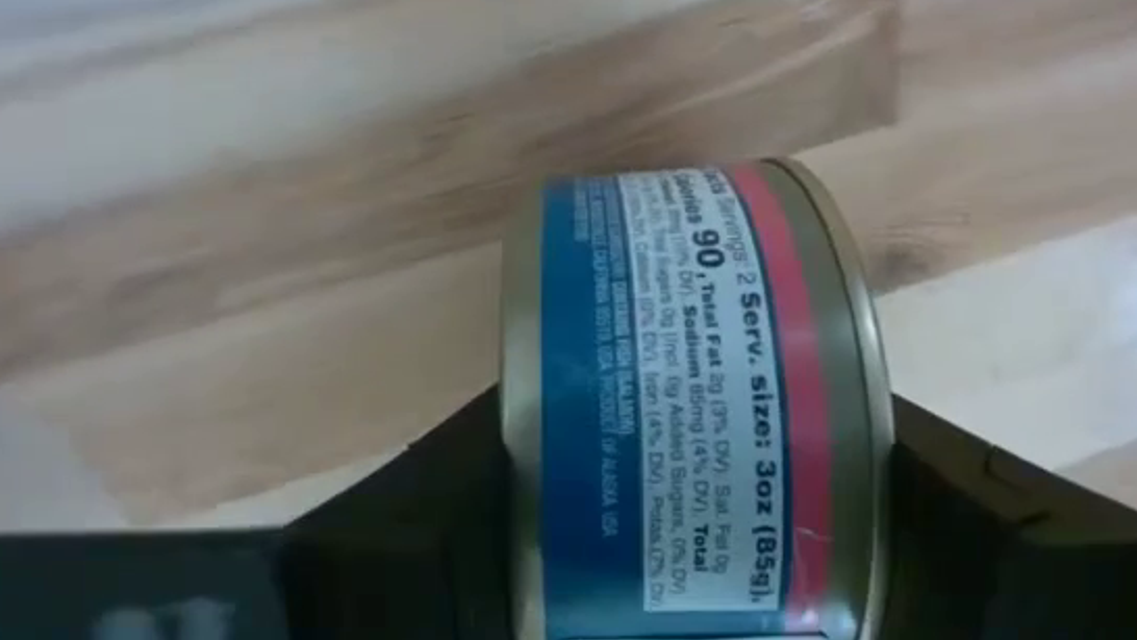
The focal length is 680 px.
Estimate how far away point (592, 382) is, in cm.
7.5
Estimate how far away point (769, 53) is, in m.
0.14
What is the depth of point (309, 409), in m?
0.15
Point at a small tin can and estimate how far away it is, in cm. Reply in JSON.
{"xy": [698, 397], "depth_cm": 7.4}
